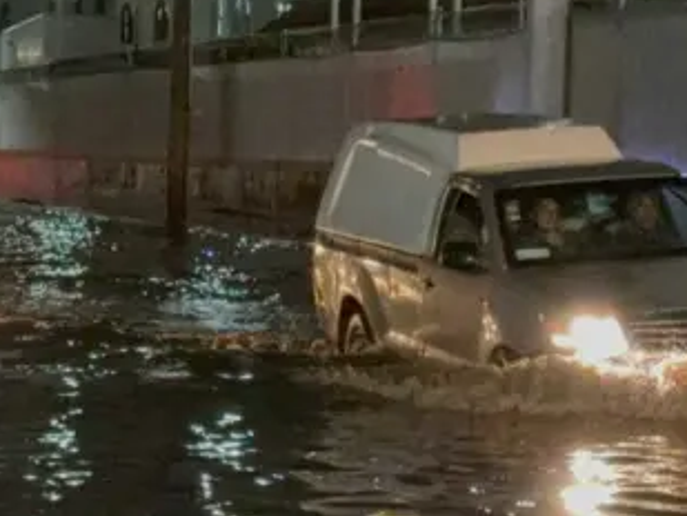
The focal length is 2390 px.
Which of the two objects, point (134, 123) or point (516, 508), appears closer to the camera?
point (516, 508)

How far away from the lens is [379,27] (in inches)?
1552

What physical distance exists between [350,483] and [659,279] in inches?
121

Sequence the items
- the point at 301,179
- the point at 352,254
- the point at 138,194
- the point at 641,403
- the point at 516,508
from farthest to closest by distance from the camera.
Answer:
the point at 138,194 > the point at 301,179 > the point at 352,254 > the point at 641,403 > the point at 516,508

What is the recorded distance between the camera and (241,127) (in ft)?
150

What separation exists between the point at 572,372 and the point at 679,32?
45.0 ft

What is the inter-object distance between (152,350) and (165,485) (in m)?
7.51

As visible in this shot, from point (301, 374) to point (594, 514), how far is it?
609cm

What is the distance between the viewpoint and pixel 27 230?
41.4 meters

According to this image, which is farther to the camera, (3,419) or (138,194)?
(138,194)

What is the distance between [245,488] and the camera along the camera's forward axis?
12.2 metres

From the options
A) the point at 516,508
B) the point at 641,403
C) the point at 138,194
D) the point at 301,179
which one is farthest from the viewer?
the point at 138,194

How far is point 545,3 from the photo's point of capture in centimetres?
2909

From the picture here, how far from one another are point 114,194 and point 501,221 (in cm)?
3912

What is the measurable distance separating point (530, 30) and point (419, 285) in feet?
45.9

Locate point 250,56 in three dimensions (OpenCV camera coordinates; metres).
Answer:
(-1.78, -3.83, 45.60)

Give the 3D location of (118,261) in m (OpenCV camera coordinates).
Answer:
(-3.10, 0.04, 32.91)

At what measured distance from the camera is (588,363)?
14.2 meters

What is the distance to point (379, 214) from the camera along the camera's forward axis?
680 inches

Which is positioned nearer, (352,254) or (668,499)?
(668,499)

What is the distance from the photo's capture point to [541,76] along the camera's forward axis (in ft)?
96.0

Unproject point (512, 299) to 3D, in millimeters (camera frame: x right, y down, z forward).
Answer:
(1030, 252, 14627)

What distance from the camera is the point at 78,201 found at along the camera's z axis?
178 ft
